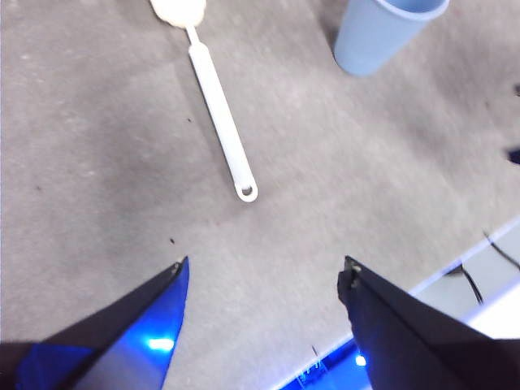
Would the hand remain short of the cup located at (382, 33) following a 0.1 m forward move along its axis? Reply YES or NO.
YES.

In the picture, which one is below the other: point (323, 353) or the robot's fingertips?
Point (323, 353).

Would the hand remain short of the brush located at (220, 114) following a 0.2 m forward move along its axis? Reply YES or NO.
YES.

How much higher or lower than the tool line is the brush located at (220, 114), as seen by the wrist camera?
0.019 m up.

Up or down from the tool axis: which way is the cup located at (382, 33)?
Up.

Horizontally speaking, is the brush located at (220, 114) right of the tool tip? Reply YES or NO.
NO.

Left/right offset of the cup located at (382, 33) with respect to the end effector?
0.104 m to the right.

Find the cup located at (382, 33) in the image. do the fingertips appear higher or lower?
Lower.

